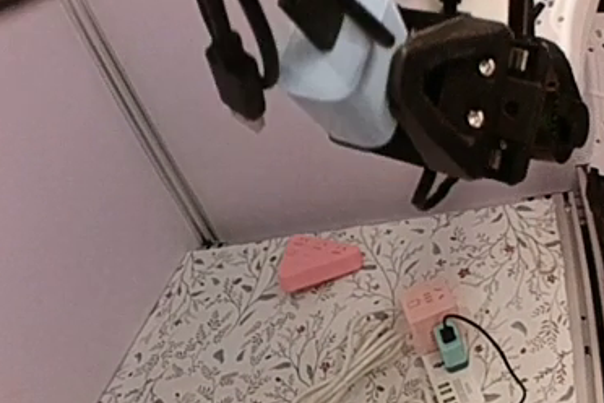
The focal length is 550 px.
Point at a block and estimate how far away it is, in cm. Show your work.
Position in the image: (310, 260)
Edges: (280, 264), (362, 264)
Apparent size = 362 - 280 = 82 px
Real size ≈ 13.2 cm
Depth = focal length × real size / apparent size = 550 × 13.2 / 82 = 88.5 cm
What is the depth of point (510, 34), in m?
0.206
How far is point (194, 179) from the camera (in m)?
1.101
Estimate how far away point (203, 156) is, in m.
1.057
